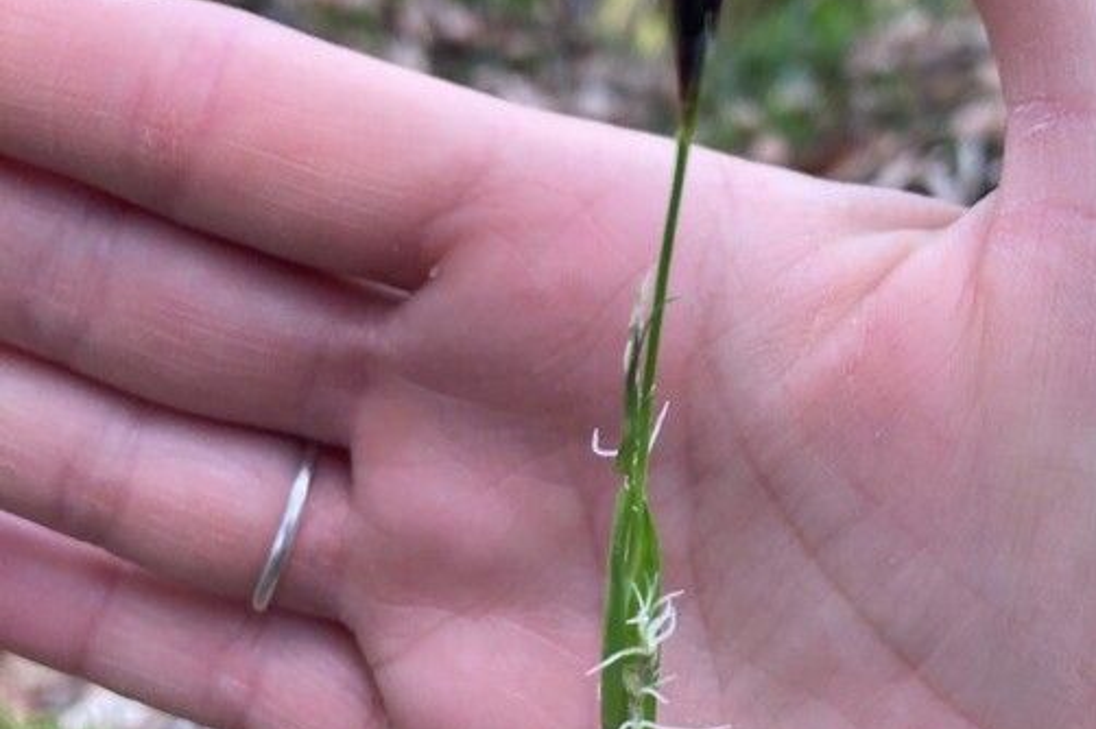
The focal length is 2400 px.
[INFO] sensor-to-green stem located at column 664, row 265 distance (cm): 25.7
